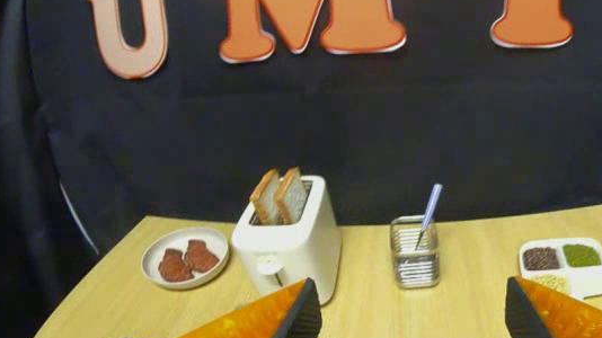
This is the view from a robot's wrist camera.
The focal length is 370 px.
estimated depth of the white toaster located at (291, 245): 46.9 cm
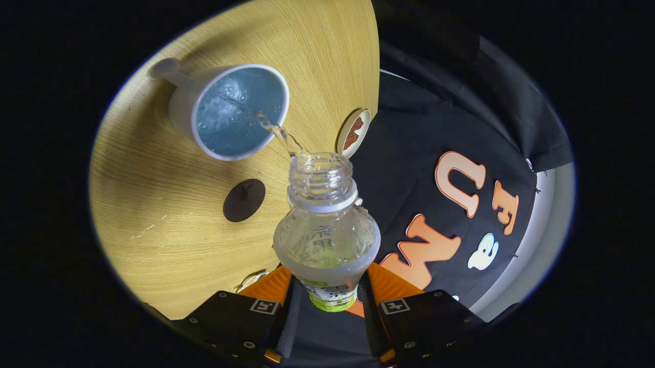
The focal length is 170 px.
estimated depth of the bottle located at (326, 225): 8.1 cm
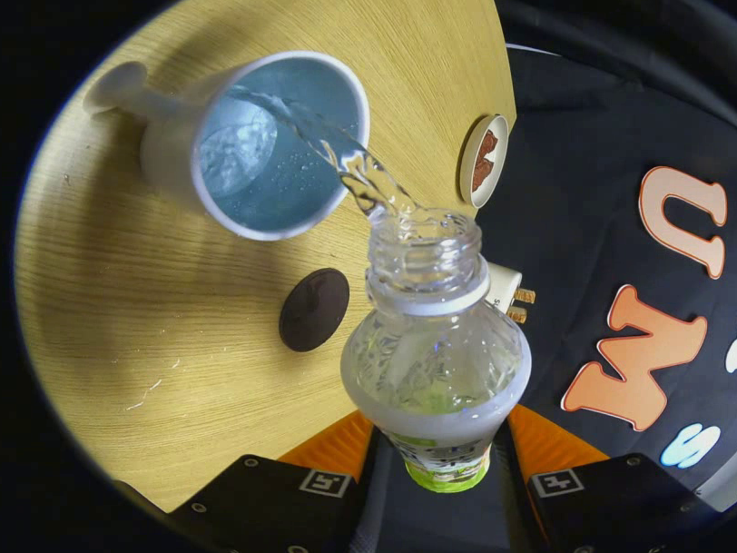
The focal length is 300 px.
estimated depth of the surface at (302, 93): 10.2 cm
